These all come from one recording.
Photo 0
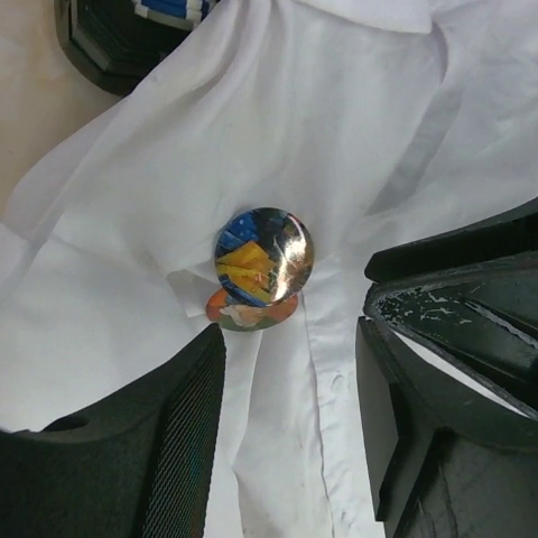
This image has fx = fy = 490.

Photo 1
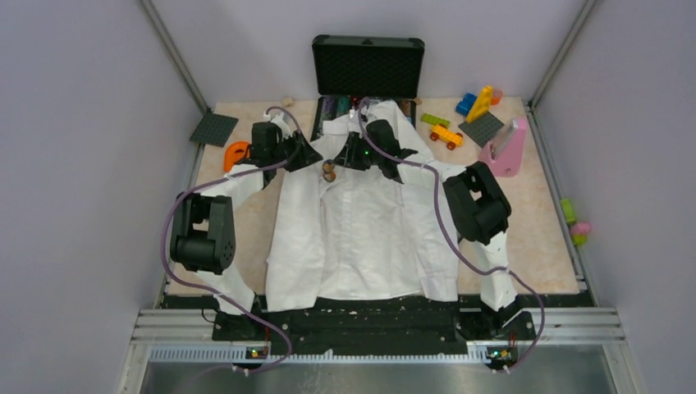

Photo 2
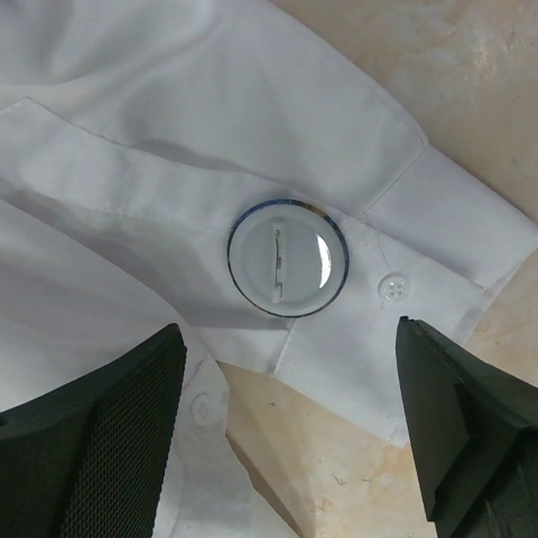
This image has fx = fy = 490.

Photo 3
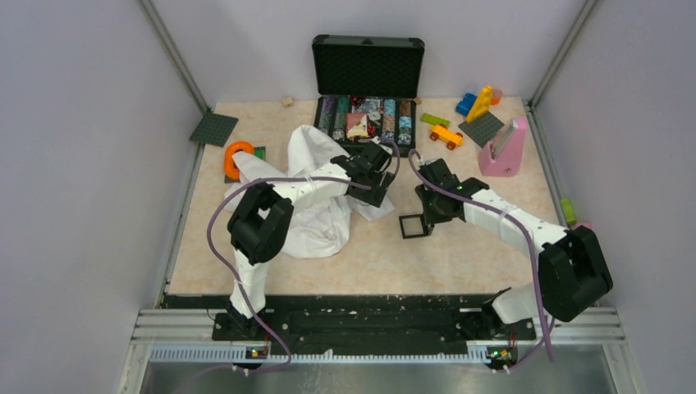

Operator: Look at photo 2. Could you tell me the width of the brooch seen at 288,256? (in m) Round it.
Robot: approximately 0.04 m
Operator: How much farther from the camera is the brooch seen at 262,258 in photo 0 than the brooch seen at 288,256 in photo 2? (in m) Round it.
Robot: 0.04 m
